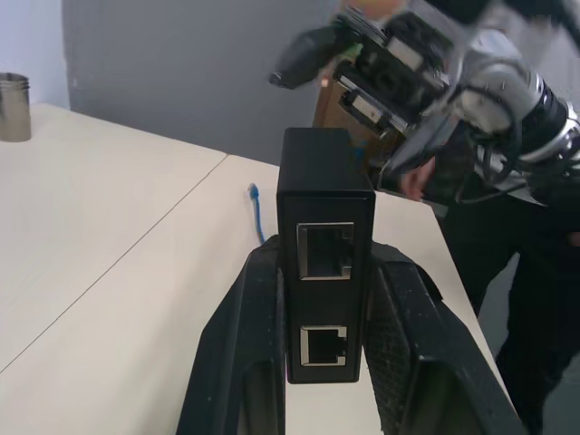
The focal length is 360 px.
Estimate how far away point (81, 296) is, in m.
0.309
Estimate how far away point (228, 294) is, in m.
0.070
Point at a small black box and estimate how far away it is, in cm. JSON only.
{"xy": [324, 195], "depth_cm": 7.4}
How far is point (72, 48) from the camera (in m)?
0.740
